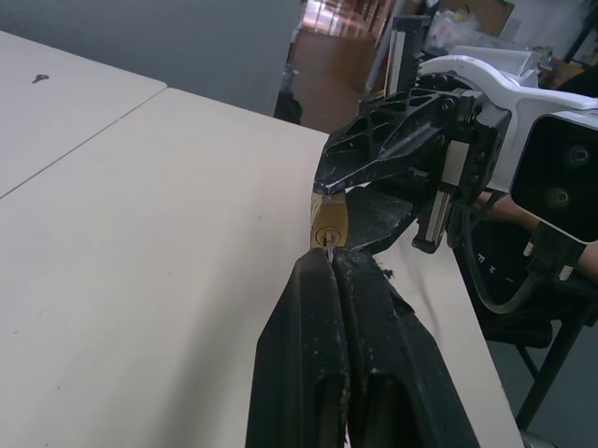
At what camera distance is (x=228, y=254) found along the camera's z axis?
27.7 cm

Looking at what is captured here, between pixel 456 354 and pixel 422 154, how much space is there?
19.6cm

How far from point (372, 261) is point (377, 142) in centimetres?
5.4

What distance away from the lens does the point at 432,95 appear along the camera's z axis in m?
0.141

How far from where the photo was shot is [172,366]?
19.8cm

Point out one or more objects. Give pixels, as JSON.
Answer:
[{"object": "thin silvery key", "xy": [327, 241]}]

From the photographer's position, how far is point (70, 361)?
0.602 ft

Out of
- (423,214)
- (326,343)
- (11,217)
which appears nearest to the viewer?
(326,343)

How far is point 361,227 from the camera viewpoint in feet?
0.458

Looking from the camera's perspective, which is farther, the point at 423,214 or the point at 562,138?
the point at 423,214

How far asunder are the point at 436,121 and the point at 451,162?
1.9 centimetres

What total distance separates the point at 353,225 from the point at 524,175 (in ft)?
0.237

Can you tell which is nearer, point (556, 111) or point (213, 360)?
point (556, 111)

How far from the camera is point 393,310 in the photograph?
0.224ft

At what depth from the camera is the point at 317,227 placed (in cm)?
10.7

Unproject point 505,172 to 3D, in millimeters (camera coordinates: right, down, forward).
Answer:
(88, -23, 156)

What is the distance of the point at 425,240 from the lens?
181 mm

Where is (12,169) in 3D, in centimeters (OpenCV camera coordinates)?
(-22.4, -4.4, 28.4)
